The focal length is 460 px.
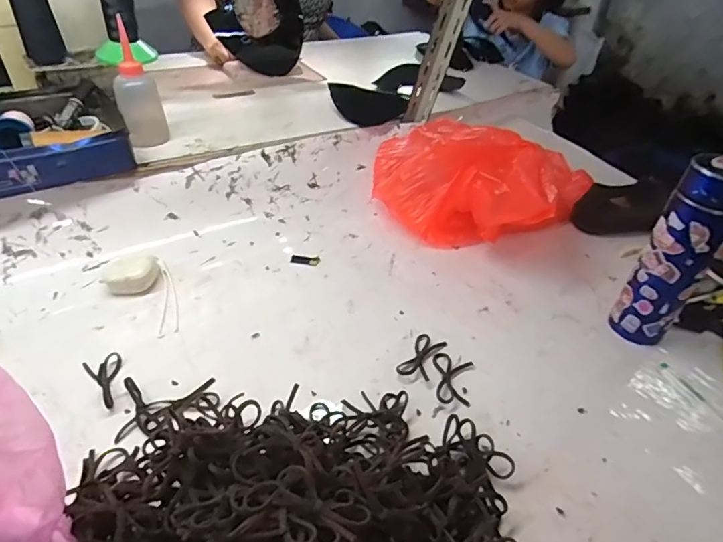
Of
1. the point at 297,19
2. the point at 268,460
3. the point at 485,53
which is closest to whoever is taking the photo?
the point at 268,460

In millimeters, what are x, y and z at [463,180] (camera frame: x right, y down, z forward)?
(147, -130, 661)

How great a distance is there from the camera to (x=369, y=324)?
1.876 feet

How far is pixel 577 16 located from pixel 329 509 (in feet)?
9.02

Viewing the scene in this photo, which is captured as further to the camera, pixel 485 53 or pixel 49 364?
pixel 485 53

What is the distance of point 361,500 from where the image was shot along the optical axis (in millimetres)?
334

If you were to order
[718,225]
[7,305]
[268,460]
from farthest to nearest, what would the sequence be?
[7,305]
[718,225]
[268,460]

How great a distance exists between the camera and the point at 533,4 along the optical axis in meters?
1.10

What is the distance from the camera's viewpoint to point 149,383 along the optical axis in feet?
1.57

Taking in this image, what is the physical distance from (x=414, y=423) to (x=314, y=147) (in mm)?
489

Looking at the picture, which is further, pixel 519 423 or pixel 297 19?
pixel 297 19

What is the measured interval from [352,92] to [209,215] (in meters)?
0.38

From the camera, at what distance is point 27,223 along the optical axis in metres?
0.59

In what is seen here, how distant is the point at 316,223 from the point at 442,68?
1.147ft

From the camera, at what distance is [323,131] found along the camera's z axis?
2.552 ft

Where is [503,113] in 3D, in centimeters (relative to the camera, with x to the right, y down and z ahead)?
(29.6, -32.8, 95.8)

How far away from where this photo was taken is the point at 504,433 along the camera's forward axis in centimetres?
45.9

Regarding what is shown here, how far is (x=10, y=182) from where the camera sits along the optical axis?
552mm

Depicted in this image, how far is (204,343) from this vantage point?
0.53 metres

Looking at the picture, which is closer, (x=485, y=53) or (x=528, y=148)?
(x=528, y=148)

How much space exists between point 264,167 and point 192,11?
56.1 centimetres

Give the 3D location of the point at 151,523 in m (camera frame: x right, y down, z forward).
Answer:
(-0.155, 0.186, 0.340)

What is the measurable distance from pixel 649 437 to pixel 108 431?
53.0cm
